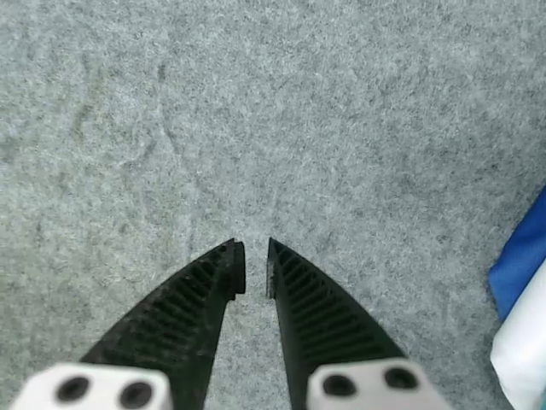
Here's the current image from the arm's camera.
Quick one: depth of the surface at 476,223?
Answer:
Depth: 20.3 centimeters.
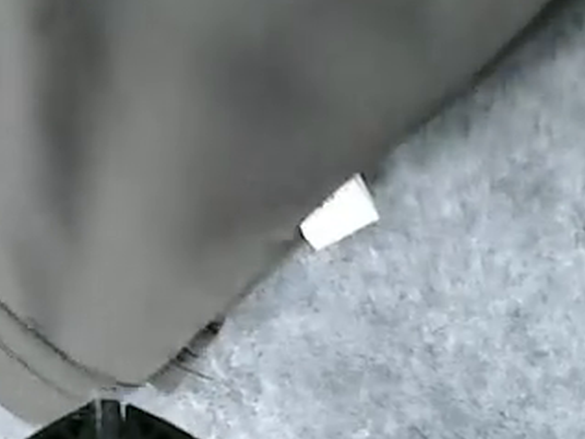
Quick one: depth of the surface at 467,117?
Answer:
Depth: 17.2 centimeters.
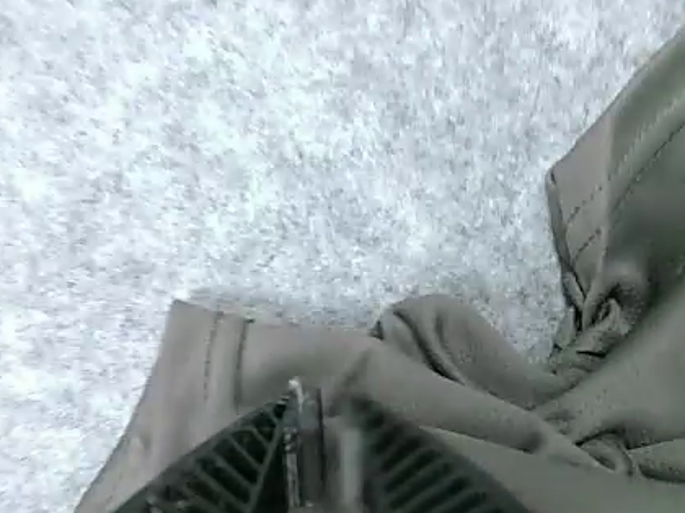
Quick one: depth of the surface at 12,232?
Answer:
Depth: 18.3 centimeters.
